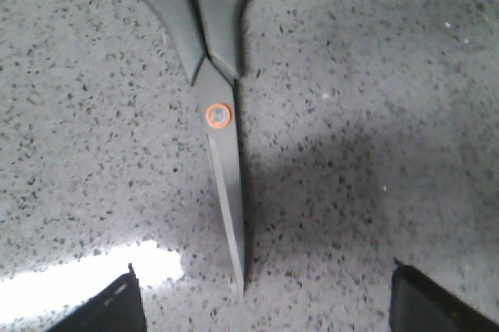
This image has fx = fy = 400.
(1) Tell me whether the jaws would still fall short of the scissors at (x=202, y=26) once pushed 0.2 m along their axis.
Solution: no
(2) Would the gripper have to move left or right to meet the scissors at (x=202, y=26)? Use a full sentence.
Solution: For alignment with the scissors at (x=202, y=26), the direction of travel is left.
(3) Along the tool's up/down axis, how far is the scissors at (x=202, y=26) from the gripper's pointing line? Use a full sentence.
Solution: To line the gripper up with the scissors at (x=202, y=26) in its own frame, it must move 0.075 m up.
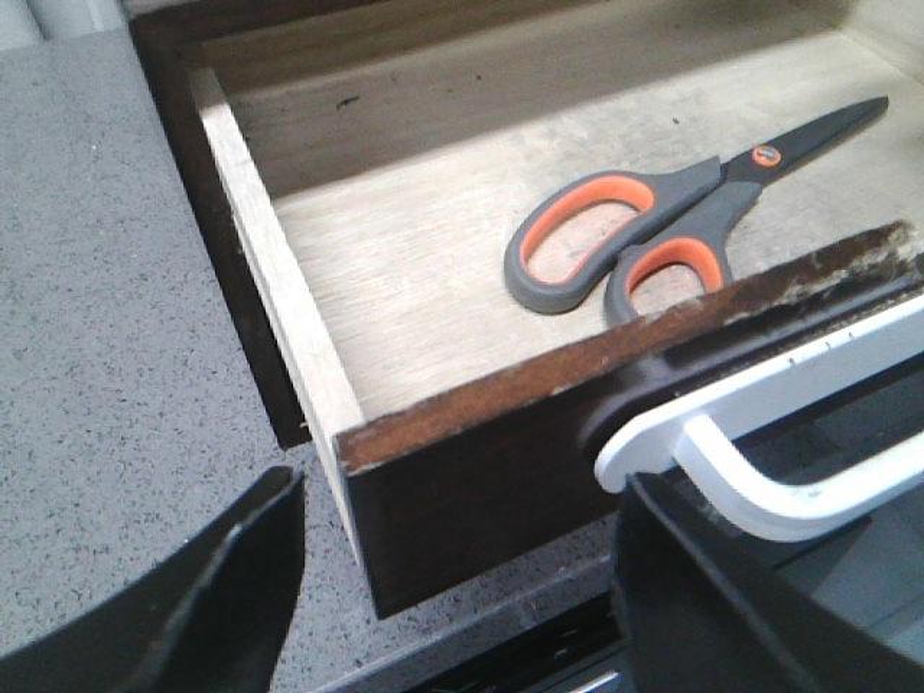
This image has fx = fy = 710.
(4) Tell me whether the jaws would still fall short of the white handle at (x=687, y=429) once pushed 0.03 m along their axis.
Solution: yes
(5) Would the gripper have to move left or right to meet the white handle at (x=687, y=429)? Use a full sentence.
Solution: For alignment with the white handle at (x=687, y=429), the direction of travel is right.
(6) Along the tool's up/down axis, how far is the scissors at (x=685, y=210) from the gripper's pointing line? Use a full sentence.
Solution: To line the gripper up with the scissors at (x=685, y=210) in its own frame, it must move 0.015 m up.
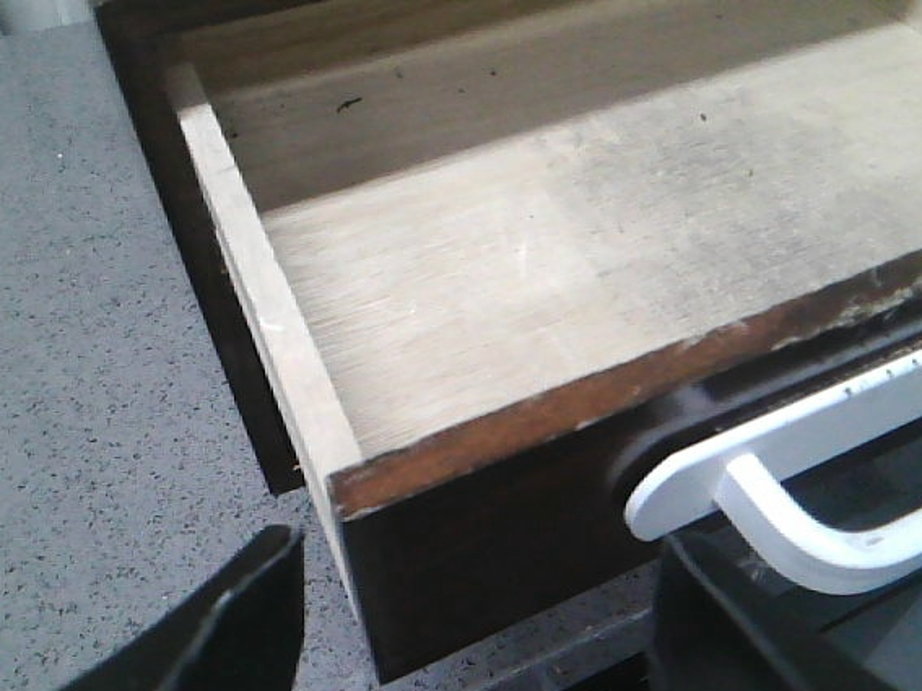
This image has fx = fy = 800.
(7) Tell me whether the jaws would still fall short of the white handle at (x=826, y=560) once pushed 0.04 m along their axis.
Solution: no
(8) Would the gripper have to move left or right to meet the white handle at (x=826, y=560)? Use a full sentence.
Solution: For alignment with the white handle at (x=826, y=560), the direction of travel is right.
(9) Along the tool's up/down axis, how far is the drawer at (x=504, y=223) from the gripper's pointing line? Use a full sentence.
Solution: To line the gripper up with the drawer at (x=504, y=223) in its own frame, it must move 0.017 m up.
